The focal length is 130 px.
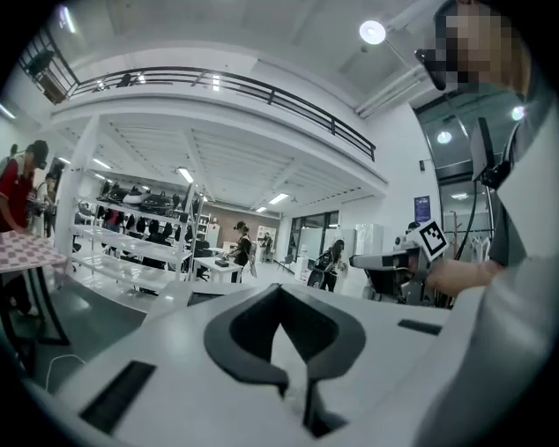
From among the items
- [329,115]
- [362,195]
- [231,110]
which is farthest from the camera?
[362,195]

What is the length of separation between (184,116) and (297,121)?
1.496 m

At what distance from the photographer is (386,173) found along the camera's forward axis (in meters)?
2.468

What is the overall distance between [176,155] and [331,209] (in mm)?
4646

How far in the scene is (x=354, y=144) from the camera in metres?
2.427

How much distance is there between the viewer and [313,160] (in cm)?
190.8

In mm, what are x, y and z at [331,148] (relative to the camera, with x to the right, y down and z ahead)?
(837, -1212, 1896)

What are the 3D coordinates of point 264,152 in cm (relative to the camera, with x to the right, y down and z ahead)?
(-27.3, -134.2, 229.7)

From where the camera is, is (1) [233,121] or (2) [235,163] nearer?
(1) [233,121]

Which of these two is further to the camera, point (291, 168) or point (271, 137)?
point (291, 168)

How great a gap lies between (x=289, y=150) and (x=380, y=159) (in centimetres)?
257.6

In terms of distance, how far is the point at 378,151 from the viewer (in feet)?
8.726

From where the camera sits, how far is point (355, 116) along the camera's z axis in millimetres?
2801

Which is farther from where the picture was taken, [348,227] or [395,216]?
[348,227]

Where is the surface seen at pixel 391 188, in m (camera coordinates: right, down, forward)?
(2.446, -0.758, 2.357)

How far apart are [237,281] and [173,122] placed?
9.706 feet

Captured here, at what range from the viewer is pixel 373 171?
222.9cm

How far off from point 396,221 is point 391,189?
736mm

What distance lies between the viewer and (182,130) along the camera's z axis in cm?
146.8

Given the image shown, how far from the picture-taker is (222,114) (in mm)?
1310

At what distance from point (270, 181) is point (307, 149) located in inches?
75.77

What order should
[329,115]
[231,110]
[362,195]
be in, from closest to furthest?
[231,110] → [329,115] → [362,195]

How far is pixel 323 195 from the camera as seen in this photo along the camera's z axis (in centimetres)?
401.8
